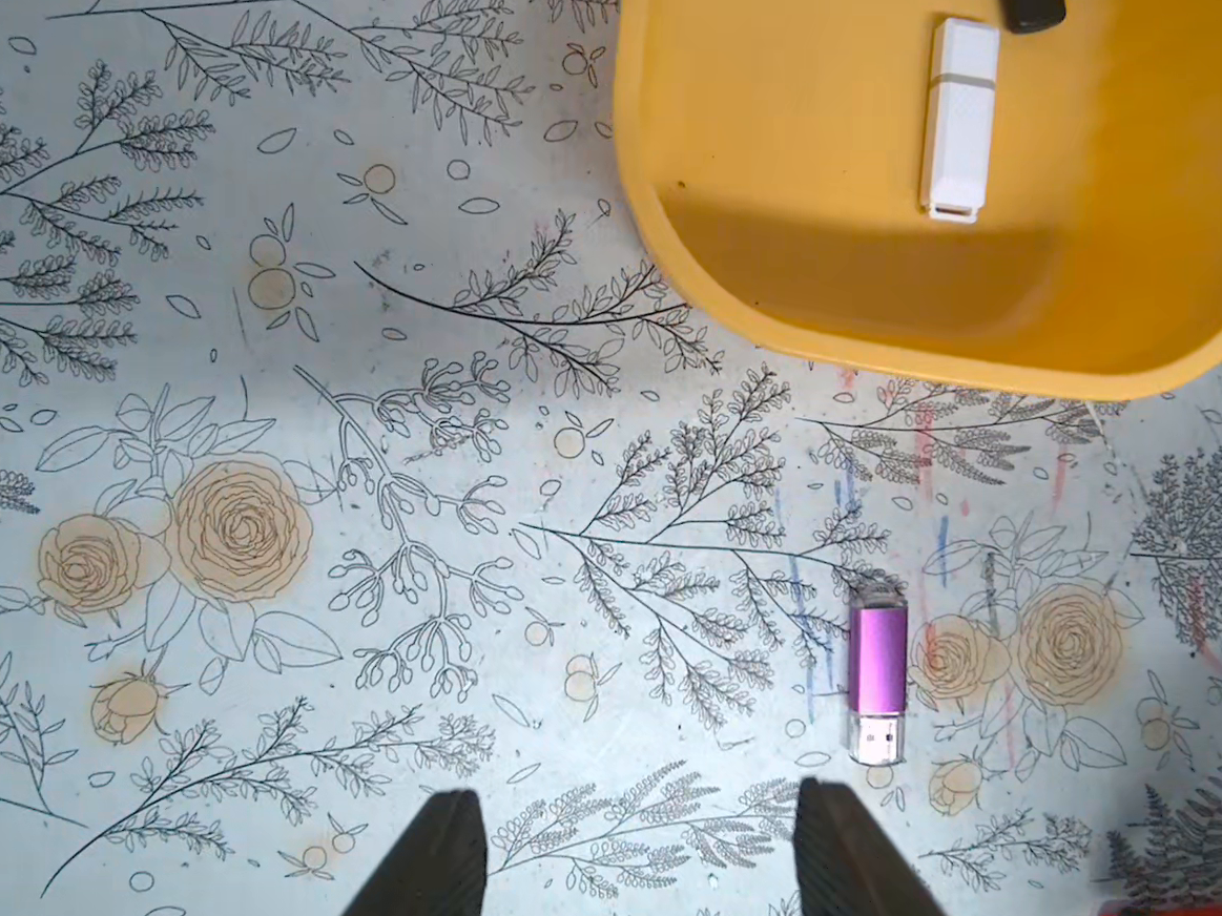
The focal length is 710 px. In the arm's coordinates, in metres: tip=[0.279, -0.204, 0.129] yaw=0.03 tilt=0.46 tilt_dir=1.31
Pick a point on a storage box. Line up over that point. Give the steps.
Storage box: pixel (787, 51)
Where the gripper would land: (572, 583)
Gap right in the image ≈ 0.064 m
Gap up in the image ≈ 0.147 m
Image right, in the arm's axes = (cos(yaw), sin(yaw)) = (cos(0.03), sin(0.03)) = (1.000, 0.030)
Image up, in the arm's axes = (-sin(yaw), cos(yaw)) = (-0.030, 1.000)
Move = gap right × image right + gap up × image up = 0.064 × (1.000, 0.030) + 0.147 × (-0.030, 1.000) = (0.060, 0.149) m
Target = tip + move = (0.279, -0.204) + (0.060, 0.149) = (0.339, -0.055) m
Distance to move = √(0.060² + 0.149²) = 0.161 m
Already lined up (within 0.02 m)? 0.161 ≥ 0.02, so no
